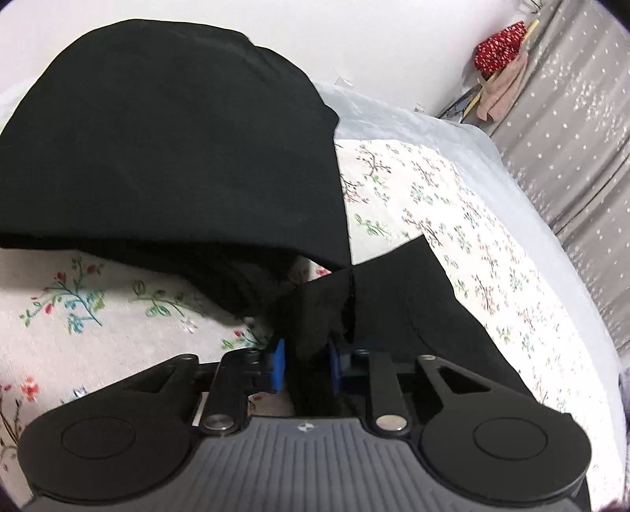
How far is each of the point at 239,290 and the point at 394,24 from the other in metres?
1.52

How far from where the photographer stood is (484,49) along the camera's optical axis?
1.31 meters

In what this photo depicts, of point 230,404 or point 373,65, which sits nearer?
point 230,404

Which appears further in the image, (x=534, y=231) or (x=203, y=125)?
(x=534, y=231)

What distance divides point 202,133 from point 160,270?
7.9 centimetres

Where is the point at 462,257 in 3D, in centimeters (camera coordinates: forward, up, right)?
(33.0, 1.7, 19.3)

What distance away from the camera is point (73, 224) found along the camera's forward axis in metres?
0.09

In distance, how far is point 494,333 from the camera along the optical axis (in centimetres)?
27.7

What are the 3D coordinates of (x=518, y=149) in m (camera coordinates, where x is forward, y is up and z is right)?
(1.583, 0.876, 1.526)

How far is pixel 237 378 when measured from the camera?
0.08m

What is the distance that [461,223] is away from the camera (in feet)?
1.26

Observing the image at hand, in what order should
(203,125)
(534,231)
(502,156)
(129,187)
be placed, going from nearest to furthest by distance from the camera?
1. (129,187)
2. (203,125)
3. (534,231)
4. (502,156)

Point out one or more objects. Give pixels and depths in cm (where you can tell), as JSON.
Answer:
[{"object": "floral cloth", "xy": [441, 205], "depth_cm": 38.2}, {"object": "grey star-dotted curtain", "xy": [583, 138]}]

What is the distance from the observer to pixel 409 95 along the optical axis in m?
1.52

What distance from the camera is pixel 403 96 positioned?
1.50m

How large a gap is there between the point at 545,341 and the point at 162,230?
496 millimetres

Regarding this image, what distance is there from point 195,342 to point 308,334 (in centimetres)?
5.8

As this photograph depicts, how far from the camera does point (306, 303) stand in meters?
0.15
